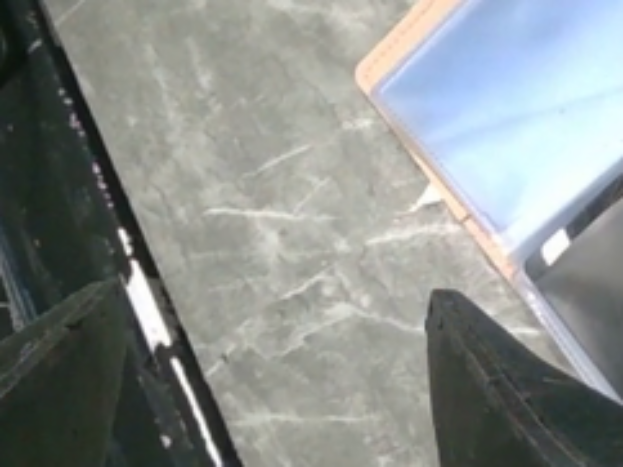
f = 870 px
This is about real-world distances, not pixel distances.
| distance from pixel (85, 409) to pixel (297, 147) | 17.2 centimeters |
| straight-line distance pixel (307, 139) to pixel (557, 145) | 8.6 centimeters |
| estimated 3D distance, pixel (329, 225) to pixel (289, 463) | 8.0 centimeters |
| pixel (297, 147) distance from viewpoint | 28.5 centimeters |
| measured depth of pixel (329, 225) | 27.9 centimeters |
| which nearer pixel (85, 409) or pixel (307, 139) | Pixel (85, 409) |
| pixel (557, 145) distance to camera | 22.8 centimeters |
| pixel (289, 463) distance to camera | 29.1 centimeters |
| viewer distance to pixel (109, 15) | 33.1 centimeters |
